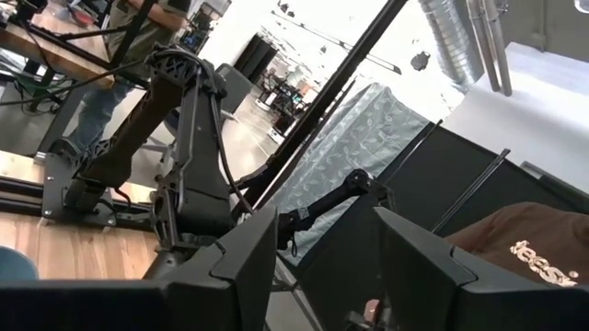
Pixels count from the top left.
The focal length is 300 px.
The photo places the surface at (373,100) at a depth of 2.53 meters.
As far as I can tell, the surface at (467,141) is 2.06 meters from the camera.
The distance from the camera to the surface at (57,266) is 0.49 meters.
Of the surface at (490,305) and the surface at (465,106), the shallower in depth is the surface at (490,305).
